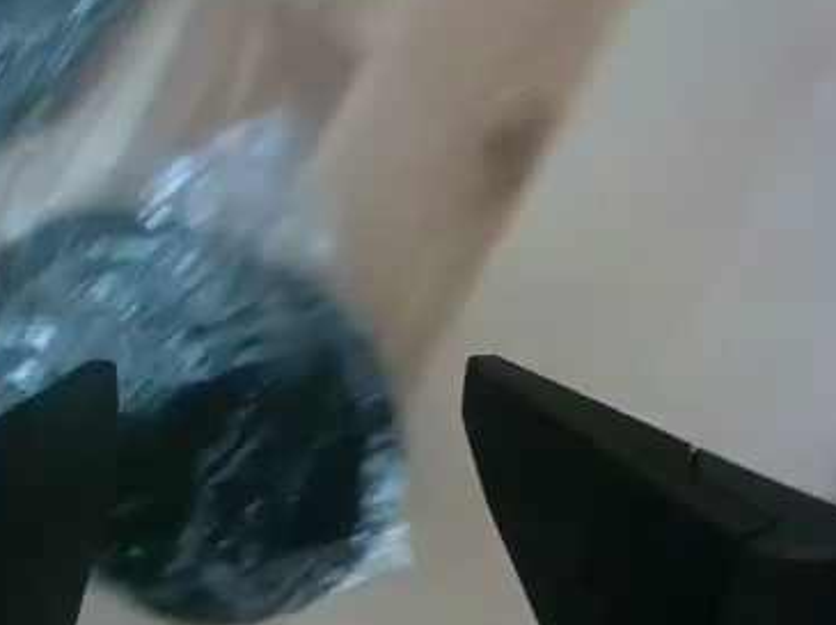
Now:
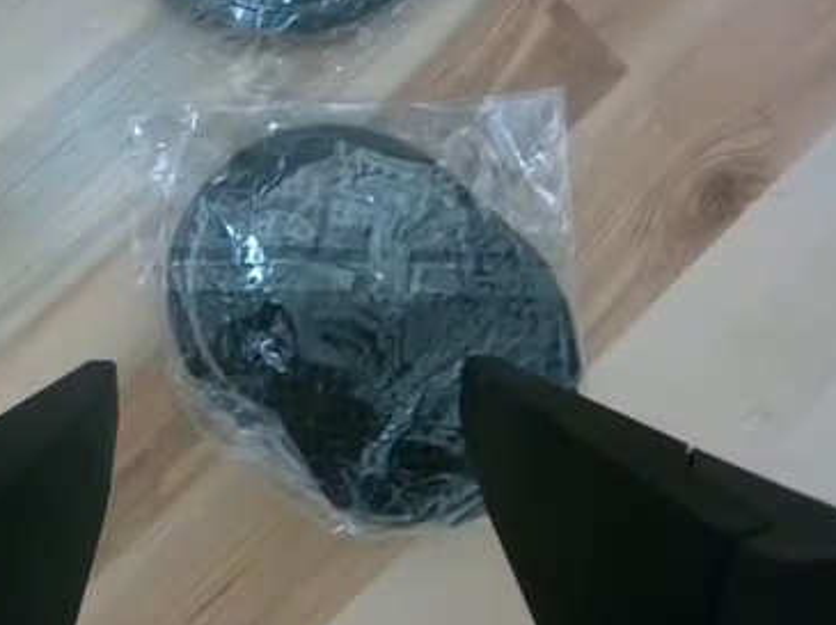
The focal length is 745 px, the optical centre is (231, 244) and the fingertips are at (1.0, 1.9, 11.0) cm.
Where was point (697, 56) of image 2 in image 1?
[439, 10]
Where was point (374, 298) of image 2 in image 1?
[150, 394]
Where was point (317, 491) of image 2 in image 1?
[144, 619]
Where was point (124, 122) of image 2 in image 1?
out of view
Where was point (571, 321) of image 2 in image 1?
[372, 351]
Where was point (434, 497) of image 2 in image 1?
[276, 587]
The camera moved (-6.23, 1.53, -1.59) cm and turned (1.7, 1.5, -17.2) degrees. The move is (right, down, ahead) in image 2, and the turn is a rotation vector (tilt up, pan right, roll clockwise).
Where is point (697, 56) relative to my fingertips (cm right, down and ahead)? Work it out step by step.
In image 1: (439, 10)
Lens distortion: small
Corrected for the turn = (439, 10) rotated by (-1.7, -1.5, 17.2) degrees = (472, 103)
Disparity in x = 472 - 697 = -225 px
Pixels from centre = 472 - 231 = 241 px
Depth = (focal length × move right - pixels from centre × move ahead) / disparity = (745 × (-6.23) - 241 × (-1.59)) / (-225) = (-4641.35 - (-383.19)) / (-225) = -4258.16 / (-225) = 18.9 cm
Right of the camera ≈ 12.0 cm
Down from the camera ≈ -4.9 cm
From the fingertips = (right, down, depth) - fingertips = (12.0, -4.9, 18.9) - (1.0, 1.9, 11.0) = (11.0, -6.8, 7.9) cm
Between the fingers? no
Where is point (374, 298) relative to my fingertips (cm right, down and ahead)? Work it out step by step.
In image 1: (150, 394)
Lens distortion: small
Corrected for the turn = (150, 394) rotated by (-1.7, -1.5, 17.2) degrees = (85, 383)
Disparity in x = 85 - 374 = -289 px
Pixels from centre = 85 - 231 = -146 px
Depth = (focal length × move right - pixels from centre × move ahead) / disparity = (745 × (-6.23) - (-146) × (-1.59)) / (-289) = (-4641.35 - 232.14) / (-289) = -4873.49 / (-289) = 16.9 cm
Right of the camera = (x - centre x) × depth / focal length = (374 - 231) × 16.9 / 745 = 3.2 cm
Down from the camera = (y - centre y) × depth / focal length = (298 - 244) × 16.9 / 745 = 1.2 cm
From the fingertips = (right, down, depth) - fingertips = (3.2, 1.2, 16.9) - (1.0, 1.9, 11.0) = (2.2, -0.7, 5.9) cm
Between the fingers? no
